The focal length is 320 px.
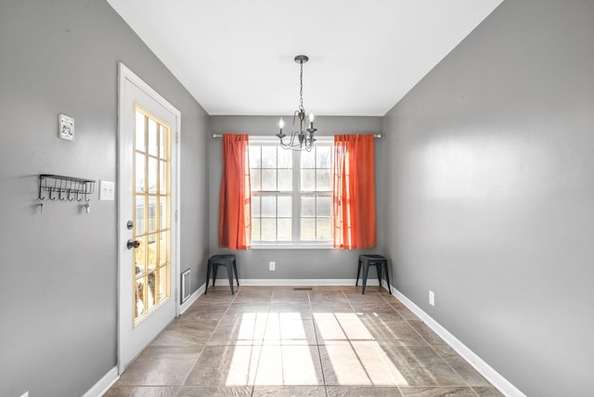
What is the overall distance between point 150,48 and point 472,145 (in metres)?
2.79

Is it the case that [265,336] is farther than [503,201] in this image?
Yes

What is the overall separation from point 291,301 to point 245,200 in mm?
1585

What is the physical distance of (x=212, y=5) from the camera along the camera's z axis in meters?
2.15

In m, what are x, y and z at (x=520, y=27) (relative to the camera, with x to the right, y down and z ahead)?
(1.38, -1.06, 1.95)

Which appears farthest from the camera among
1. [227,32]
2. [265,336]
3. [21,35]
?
[265,336]

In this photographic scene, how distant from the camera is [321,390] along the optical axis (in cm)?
210

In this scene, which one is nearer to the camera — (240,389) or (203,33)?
(240,389)

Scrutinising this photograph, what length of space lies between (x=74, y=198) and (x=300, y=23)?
1933 mm

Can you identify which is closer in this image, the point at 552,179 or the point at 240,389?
the point at 552,179

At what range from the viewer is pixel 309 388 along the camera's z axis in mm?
2129

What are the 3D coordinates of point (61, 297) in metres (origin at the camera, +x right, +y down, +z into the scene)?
(-1.25, 0.53, 1.68)

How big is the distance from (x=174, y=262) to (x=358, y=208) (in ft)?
8.58

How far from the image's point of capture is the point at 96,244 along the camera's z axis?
199 cm

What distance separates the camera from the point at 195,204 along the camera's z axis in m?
4.07

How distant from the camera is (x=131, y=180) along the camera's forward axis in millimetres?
2402

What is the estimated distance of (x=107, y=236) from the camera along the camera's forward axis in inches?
82.6

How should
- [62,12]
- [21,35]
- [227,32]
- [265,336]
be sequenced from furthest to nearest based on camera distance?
[265,336]
[227,32]
[62,12]
[21,35]

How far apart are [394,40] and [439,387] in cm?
264

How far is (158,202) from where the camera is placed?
2.99 metres

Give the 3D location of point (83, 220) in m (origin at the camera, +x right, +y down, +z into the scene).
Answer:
(-1.26, 0.13, 1.85)

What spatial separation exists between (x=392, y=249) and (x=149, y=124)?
3380 mm

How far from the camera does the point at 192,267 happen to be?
394 cm
